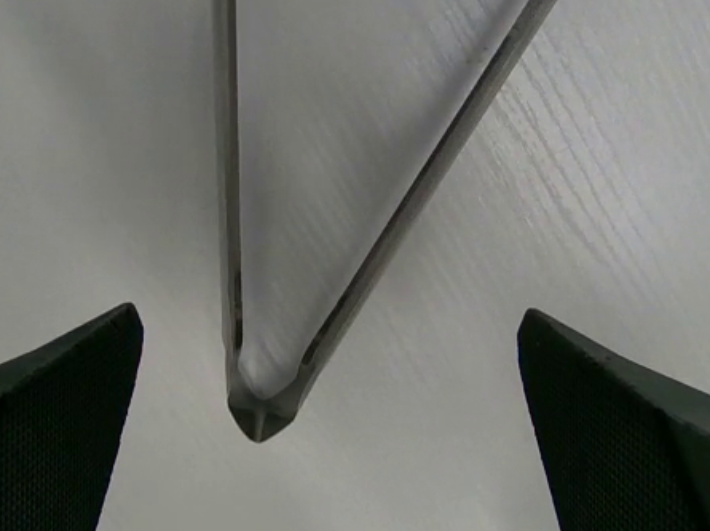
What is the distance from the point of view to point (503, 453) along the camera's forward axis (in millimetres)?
229

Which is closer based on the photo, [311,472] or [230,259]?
[230,259]

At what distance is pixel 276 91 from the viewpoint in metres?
0.19

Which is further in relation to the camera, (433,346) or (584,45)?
(433,346)

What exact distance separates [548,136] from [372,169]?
0.180ft

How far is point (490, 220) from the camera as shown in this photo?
0.20m

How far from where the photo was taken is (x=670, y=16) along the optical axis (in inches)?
7.16

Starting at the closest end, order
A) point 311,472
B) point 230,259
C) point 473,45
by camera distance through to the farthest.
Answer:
point 473,45 < point 230,259 < point 311,472

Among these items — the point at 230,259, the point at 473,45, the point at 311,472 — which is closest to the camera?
the point at 473,45

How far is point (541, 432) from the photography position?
0.14 metres

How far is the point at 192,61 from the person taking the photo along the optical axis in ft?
0.60

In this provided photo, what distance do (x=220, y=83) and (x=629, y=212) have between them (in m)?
0.14

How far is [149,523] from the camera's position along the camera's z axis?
238mm

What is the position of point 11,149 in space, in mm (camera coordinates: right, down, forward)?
(-108, -37, 192)

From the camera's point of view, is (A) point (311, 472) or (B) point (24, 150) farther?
(A) point (311, 472)

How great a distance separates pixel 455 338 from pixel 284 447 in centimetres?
7.3

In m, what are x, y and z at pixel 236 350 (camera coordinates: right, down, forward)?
(-0.041, 0.029, 0.214)

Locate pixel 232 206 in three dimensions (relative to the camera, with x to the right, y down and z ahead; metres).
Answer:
(-0.039, -0.019, 0.198)

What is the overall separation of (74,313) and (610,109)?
0.609ft

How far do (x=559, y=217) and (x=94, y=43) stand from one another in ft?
0.50

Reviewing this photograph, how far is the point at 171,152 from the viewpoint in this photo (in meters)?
0.19

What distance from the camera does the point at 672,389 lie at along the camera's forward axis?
0.10m
